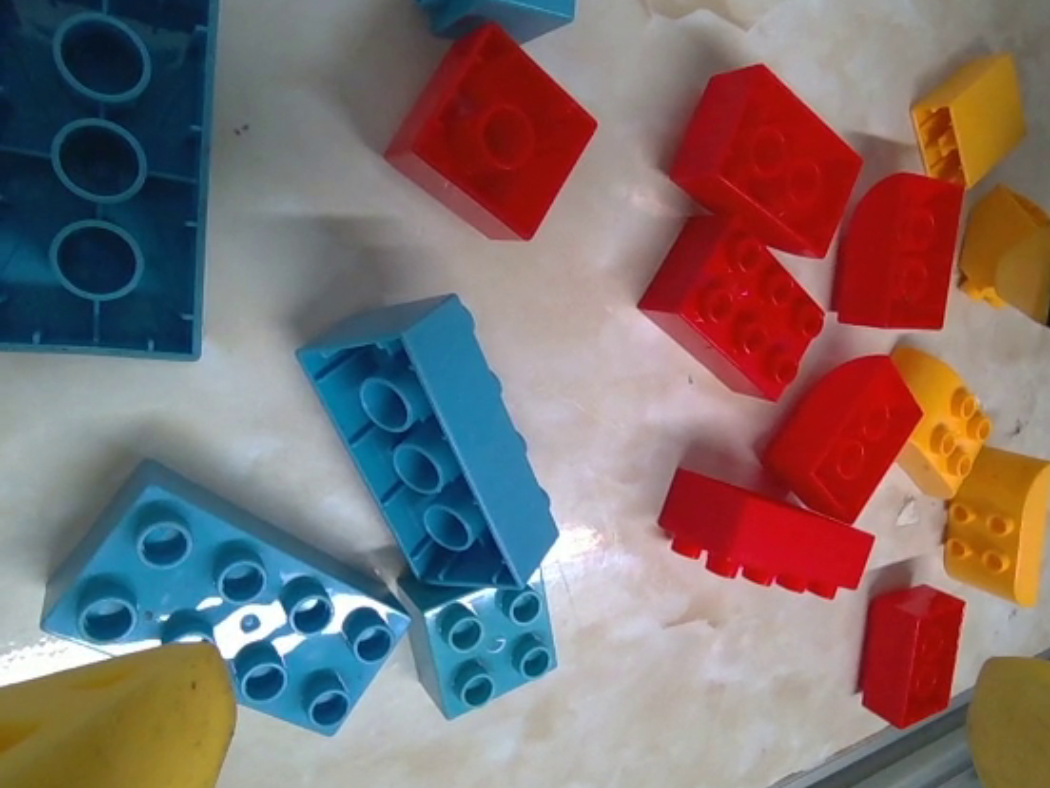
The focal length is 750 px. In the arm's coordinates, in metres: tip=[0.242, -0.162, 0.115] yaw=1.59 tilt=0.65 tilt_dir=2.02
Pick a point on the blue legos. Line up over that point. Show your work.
Blue legos: pixel (428, 440)
Where the gripper would land: (367, 498)
Error right in the picture ≈ 0.009 m
Error up in the picture ≈ 0.015 m
Picture right, in the arm's axes = (cos(yaw), sin(yaw)) = (cos(1.59), sin(1.59)) = (-0.019, 1.000)
Picture up, in the arm's axes = (-sin(yaw), cos(yaw)) = (-1.000, -0.019)
Move = error right * picture right + error up * picture up = 0.009 * (-0.019, 1.000) + 0.015 * (-1.000, -0.019) = (-0.015, 0.009) m
Target = tip + move = (0.242, -0.162) + (-0.015, 0.009) = (0.227, -0.153) m
Length of the move = sqrt((-0.015)^2 + 0.009^2) = 0.017 m
Lined up before moving (within 0.02 m)? 0.017 < 0.02, so yes
